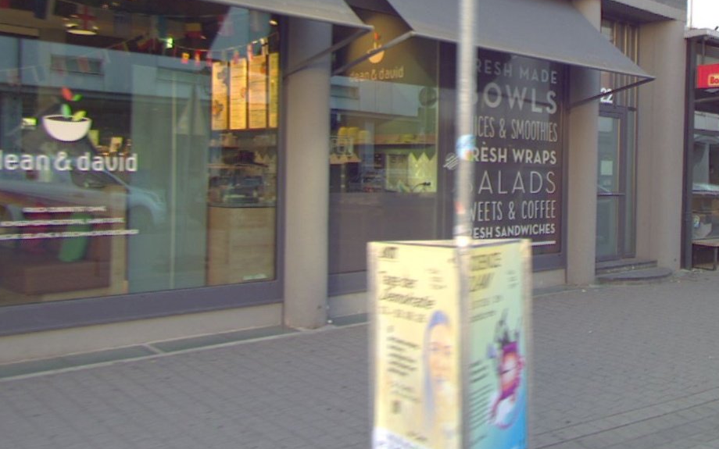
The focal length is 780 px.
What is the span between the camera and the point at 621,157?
37.8 ft

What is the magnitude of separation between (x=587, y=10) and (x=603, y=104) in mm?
1674

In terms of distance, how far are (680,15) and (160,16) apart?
305 inches

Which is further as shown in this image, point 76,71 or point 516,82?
point 76,71

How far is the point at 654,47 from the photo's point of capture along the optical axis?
454 inches

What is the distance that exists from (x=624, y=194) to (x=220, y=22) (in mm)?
6711

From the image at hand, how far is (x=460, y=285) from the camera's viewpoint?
9281 mm

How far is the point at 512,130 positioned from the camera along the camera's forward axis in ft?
31.9

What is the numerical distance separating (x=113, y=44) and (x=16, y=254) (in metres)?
7.08

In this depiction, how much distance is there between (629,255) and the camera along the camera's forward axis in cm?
1171

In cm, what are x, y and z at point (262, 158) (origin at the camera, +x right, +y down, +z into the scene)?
(-378, -255, 3151)

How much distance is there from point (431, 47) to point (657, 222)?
4683 mm

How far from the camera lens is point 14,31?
753cm

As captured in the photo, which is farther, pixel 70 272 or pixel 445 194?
pixel 70 272

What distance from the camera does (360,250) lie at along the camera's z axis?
27.4 ft

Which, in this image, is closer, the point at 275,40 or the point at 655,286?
the point at 275,40

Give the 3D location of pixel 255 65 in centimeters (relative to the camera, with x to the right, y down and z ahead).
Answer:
(-104, -155, 797)

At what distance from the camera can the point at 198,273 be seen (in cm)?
1212

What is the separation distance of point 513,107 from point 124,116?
25321 millimetres

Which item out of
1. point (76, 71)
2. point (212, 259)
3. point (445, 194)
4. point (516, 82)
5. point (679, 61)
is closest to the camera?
point (445, 194)

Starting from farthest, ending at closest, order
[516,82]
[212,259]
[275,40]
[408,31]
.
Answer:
[212,259], [516,82], [275,40], [408,31]

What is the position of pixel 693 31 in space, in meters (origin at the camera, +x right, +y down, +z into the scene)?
(5.18, -2.87, 11.37)

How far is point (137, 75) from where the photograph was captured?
82.4ft
